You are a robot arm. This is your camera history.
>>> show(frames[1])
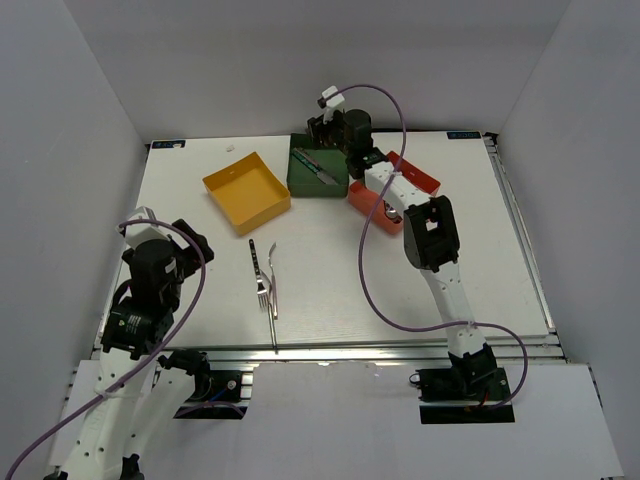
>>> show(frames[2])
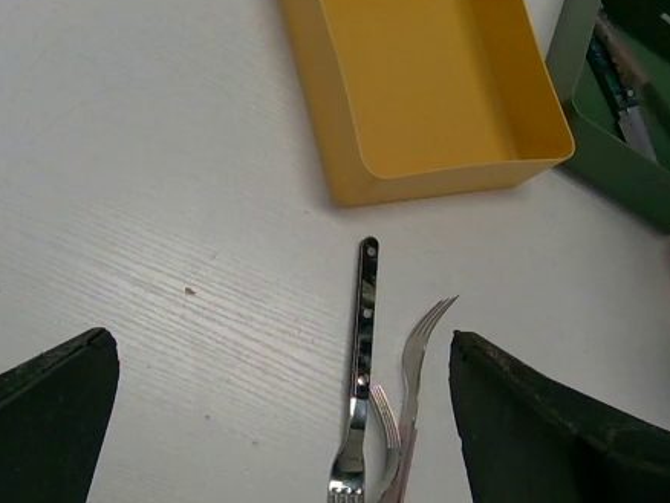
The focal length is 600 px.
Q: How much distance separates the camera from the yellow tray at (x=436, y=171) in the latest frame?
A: about 41.2 centimetres
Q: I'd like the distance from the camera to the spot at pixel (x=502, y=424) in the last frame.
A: about 10.9 centimetres
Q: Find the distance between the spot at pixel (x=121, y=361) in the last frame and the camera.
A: about 35.3 centimetres
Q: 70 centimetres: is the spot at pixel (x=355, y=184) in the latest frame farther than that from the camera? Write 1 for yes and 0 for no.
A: 0
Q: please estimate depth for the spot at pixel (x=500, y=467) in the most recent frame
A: about 11.0 centimetres
